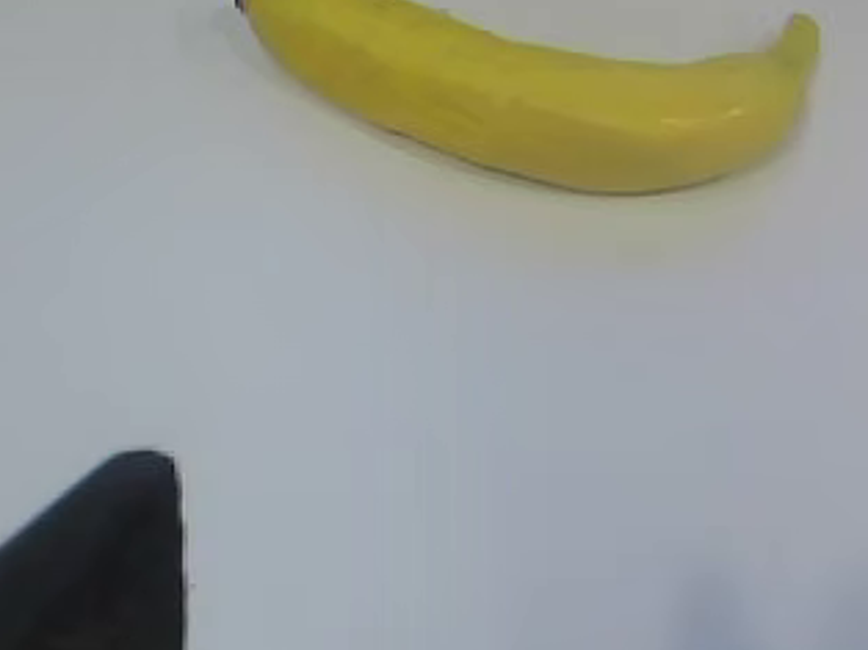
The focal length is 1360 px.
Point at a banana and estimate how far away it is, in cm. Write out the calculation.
Pixel: (521, 84)
Opposite edges: (280, 68), (803, 113)
Size in pixels = √((803 − 280)² + (113 − 68)²) = 525 px
Actual size ≈ 17.1 cm
Distance from the camera = focal length × actual size ÷ size in pixels = 1360 × 17.1 ÷ 525 = 44.3 cm
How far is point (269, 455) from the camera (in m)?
0.373
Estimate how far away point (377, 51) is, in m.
0.424
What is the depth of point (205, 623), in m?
0.343
